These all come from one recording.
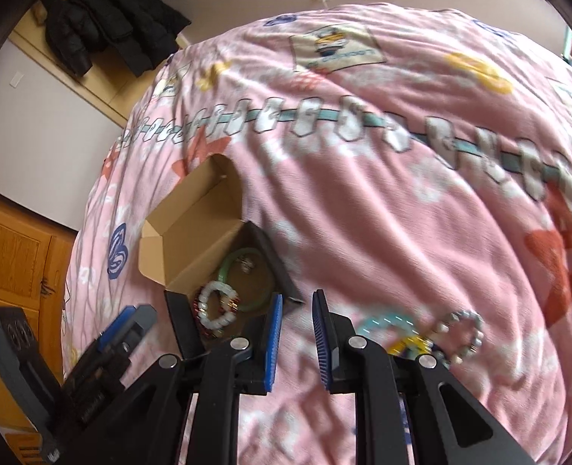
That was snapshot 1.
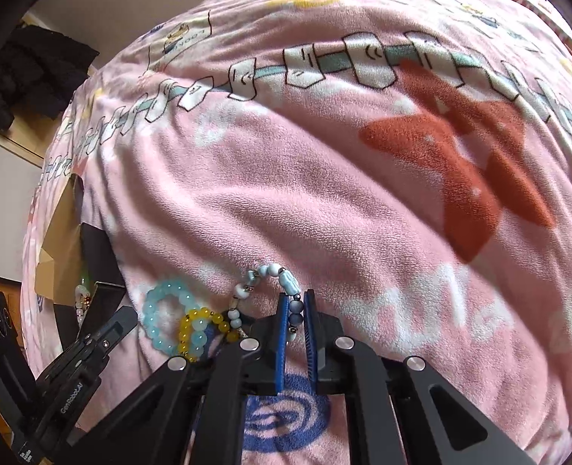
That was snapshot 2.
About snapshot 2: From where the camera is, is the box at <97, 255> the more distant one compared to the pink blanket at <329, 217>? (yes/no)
yes
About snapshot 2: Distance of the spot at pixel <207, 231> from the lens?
14.8 centimetres or so.
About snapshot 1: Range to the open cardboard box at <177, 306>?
Its depth is about 26.5 centimetres.
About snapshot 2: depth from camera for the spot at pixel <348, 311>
The spot at pixel <348, 311> sits about 12.2 centimetres away.
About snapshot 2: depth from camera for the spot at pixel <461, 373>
About 9.1 centimetres from the camera.
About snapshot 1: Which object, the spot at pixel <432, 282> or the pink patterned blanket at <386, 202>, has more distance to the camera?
I think the pink patterned blanket at <386, 202>.
